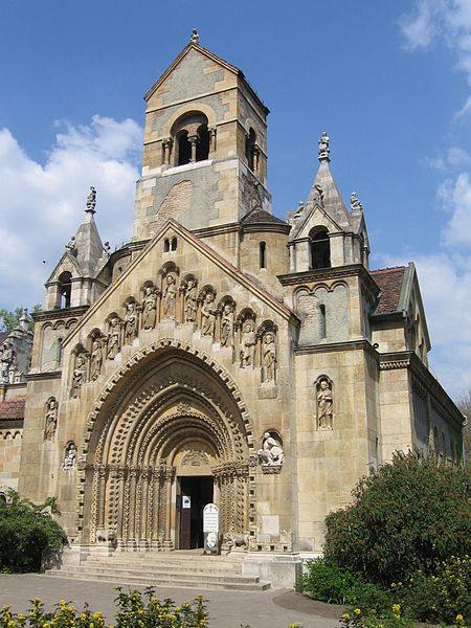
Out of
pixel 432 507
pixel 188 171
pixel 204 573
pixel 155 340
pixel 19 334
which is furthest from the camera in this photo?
pixel 19 334

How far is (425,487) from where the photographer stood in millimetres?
16500

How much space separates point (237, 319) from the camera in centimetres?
2177

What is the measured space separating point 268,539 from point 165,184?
15.0m

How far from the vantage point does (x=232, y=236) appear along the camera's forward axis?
24.8 metres

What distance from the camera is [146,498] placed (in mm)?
23391

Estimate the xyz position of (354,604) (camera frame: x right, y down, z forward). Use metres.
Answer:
(2.64, 6.45, 14.84)

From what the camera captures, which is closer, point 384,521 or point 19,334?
point 384,521

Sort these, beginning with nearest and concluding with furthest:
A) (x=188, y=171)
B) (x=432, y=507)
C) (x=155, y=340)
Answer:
(x=432, y=507) < (x=155, y=340) < (x=188, y=171)

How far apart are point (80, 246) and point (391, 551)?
1834 cm

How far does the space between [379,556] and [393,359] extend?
295 inches

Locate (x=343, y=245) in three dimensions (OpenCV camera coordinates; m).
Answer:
(3.62, -2.29, 22.33)

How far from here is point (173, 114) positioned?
28734 mm

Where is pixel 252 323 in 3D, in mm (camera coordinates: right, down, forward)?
(561, 323, 21719)

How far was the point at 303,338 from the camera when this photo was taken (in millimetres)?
21641

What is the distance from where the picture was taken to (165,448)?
24.0 m

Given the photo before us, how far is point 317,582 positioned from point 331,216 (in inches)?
471

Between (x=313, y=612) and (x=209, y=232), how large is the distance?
1465 centimetres

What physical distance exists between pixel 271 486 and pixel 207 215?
1119 cm

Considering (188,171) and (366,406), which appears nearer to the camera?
(366,406)

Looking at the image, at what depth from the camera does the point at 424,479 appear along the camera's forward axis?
1678 centimetres

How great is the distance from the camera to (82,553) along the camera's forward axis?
72.5 feet

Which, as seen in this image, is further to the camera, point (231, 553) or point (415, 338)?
point (415, 338)
